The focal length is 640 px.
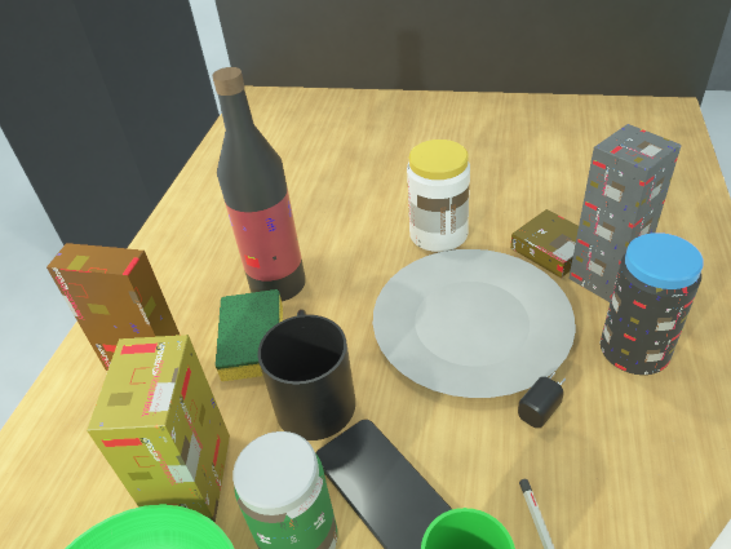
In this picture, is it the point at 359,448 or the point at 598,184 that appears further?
the point at 598,184

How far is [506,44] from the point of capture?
3.688 ft

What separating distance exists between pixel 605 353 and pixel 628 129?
251 mm

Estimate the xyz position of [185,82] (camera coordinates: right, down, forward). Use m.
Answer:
(-0.561, -0.600, 2.000)

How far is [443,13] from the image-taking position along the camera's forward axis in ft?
3.638

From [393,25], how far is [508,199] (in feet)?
1.362

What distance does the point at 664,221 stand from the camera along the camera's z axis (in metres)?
0.892

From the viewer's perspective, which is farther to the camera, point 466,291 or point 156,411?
point 466,291

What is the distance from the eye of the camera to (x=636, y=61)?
1099 millimetres

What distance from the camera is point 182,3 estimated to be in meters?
1.945

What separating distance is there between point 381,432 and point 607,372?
0.263m

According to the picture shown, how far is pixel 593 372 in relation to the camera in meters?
0.718

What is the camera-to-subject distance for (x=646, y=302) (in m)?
0.632

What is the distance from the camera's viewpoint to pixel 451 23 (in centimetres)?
111.8

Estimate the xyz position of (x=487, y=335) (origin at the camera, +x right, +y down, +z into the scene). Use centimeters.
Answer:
(14.6, 7.3, 76.4)

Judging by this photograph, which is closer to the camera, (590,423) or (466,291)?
(590,423)

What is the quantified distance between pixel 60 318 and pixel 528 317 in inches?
65.97

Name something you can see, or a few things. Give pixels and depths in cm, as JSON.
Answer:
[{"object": "bottle", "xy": [256, 195], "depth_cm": 72.1}, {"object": "jar", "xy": [650, 302], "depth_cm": 63.0}, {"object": "phone", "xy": [382, 490], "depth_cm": 62.8}]
